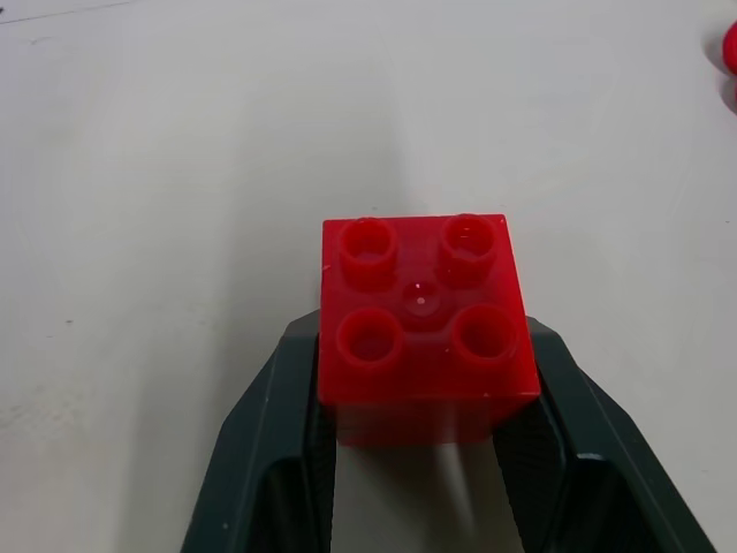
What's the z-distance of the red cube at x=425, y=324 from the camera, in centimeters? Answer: That's 6.9 centimeters.
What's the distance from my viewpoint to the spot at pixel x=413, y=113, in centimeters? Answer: Around 13.7 centimeters.
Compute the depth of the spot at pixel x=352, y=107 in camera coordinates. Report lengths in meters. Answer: The spot at pixel x=352, y=107 sits about 0.138 meters away.
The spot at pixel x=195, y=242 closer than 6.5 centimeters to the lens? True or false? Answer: False
